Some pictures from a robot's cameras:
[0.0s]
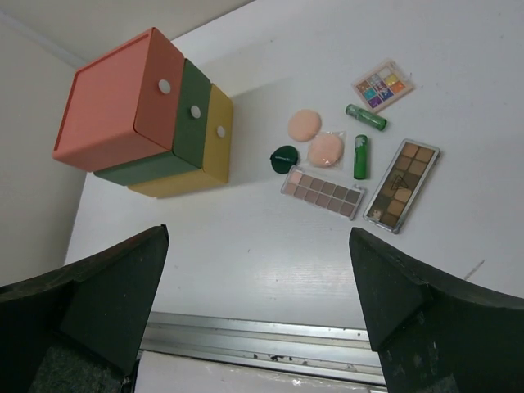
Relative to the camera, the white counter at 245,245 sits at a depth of twenty-two inches.
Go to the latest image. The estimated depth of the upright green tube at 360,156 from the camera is nineteen inches.
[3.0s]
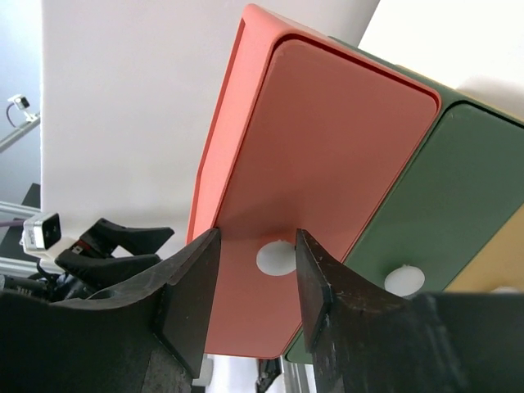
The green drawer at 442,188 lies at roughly six inches from the camera.
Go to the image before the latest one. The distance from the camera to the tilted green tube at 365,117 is nineteen inches.
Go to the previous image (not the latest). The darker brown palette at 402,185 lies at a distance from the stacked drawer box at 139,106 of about fifteen inches.
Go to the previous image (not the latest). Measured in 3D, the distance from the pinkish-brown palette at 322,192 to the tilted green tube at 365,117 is five inches.
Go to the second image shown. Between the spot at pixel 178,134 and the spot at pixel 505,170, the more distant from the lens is the spot at pixel 178,134.
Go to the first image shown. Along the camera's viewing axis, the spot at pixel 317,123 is twenty-two inches out.
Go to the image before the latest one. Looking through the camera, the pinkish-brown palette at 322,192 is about twenty inches away.
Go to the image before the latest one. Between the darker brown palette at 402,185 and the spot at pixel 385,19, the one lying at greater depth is the spot at pixel 385,19.
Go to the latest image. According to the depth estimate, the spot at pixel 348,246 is six inches from the camera.
